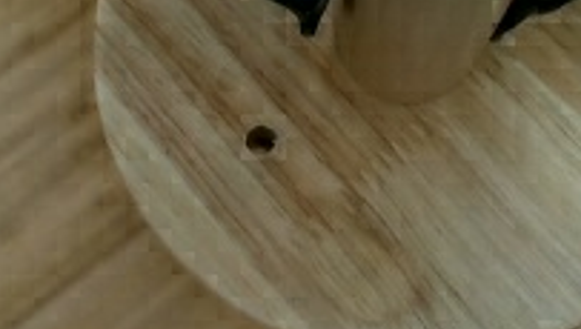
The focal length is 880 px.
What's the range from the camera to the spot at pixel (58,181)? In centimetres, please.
~33.8 centimetres.

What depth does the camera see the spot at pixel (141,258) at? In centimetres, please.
~32.8 centimetres.

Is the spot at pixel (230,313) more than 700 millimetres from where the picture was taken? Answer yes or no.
No.

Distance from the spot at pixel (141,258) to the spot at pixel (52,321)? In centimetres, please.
~4.0 centimetres.

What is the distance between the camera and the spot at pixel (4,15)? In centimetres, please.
~36.0 centimetres.

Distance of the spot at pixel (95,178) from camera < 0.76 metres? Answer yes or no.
Yes.

